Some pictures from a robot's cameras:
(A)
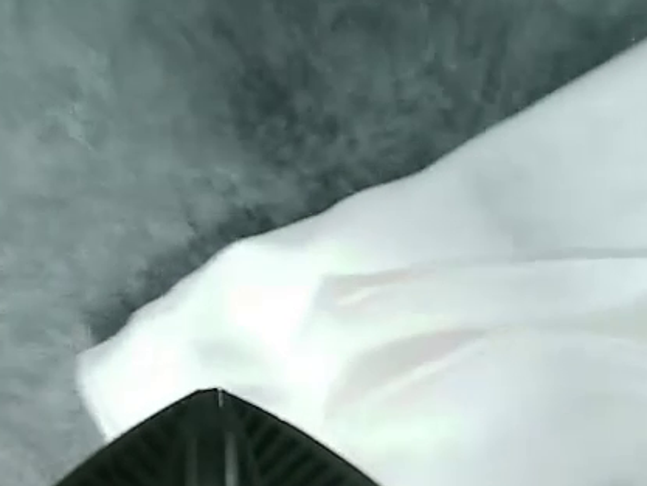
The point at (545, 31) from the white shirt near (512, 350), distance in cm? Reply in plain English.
Around 7.6 cm.
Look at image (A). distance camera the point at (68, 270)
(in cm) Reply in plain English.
That's 17.6 cm.
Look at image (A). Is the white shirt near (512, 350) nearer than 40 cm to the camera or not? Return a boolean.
true
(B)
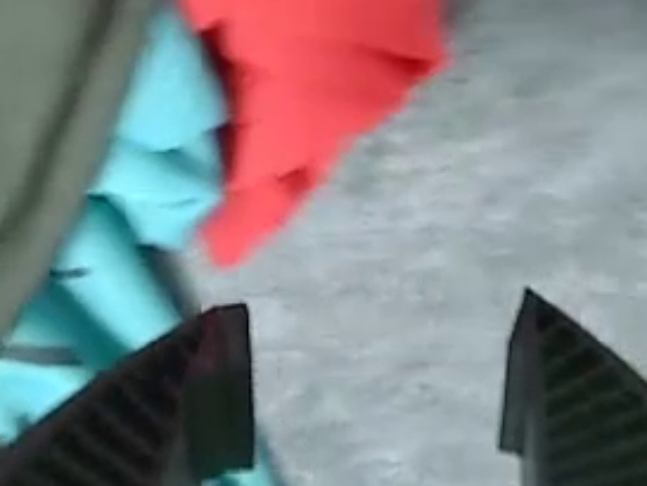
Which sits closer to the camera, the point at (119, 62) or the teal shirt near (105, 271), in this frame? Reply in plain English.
The point at (119, 62), I think.
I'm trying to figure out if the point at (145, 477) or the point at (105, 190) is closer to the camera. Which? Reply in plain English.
Should be the point at (145, 477).
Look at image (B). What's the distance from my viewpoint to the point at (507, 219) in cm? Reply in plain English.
The depth is 19.5 cm.
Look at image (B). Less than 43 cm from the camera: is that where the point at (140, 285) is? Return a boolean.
true
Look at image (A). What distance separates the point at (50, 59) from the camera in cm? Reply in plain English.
I'd say 16.3 cm.
